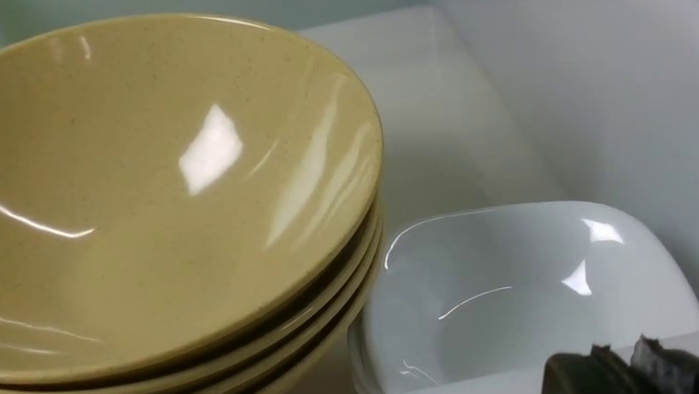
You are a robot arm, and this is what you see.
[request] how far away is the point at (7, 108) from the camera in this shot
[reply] 15.7 in
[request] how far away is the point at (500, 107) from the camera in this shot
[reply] 21.8 in
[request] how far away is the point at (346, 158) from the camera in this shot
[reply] 13.9 in
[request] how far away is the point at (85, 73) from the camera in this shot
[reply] 16.3 in
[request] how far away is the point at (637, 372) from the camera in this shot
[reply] 4.3 in
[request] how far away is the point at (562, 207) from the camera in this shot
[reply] 14.2 in
